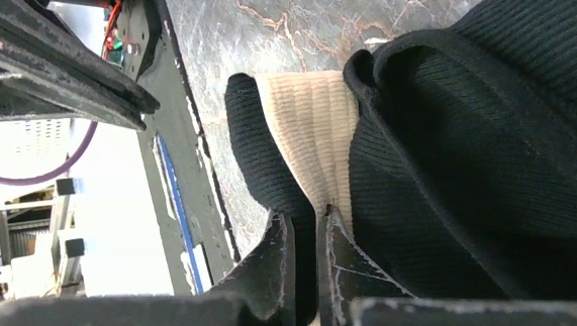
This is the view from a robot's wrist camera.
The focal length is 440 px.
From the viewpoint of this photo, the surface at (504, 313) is 0.032 metres away.
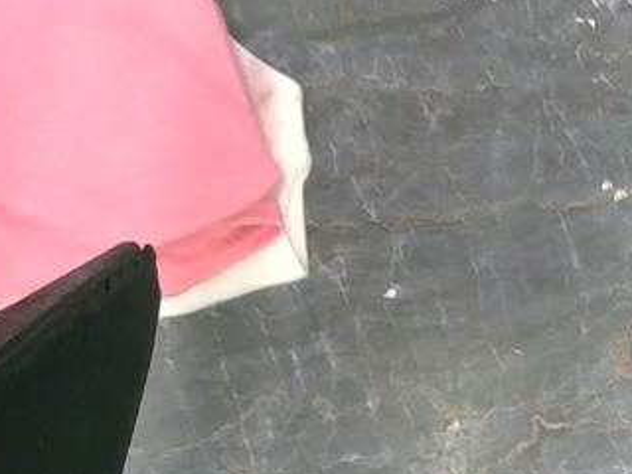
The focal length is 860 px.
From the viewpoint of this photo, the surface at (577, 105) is 0.363 metres away.
